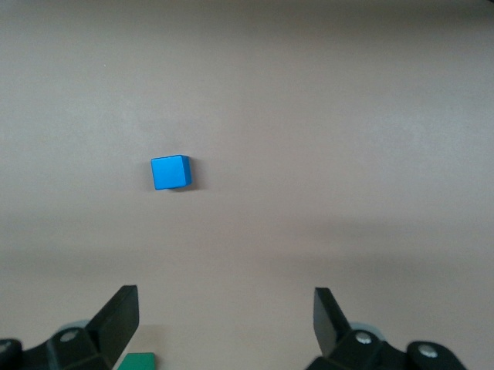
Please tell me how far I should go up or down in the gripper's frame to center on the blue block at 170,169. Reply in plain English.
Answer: In the eye-in-hand camera, the up/down gap between the gripper's aim and the blue block at 170,169 is 5.0 cm up.
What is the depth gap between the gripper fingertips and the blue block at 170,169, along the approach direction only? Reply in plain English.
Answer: Looking down the gripper's axis, the fingertips are behind the blue block at 170,169 by 30.1 cm.
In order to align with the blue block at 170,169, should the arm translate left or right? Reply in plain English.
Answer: To grasp the blue block at 170,169, the jaws have to slide left.
